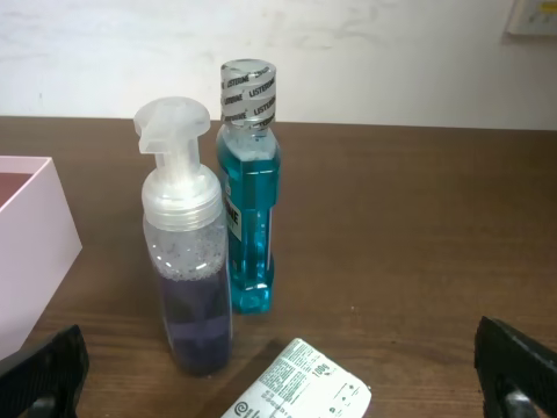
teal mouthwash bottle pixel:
(250, 199)
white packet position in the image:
(306, 384)
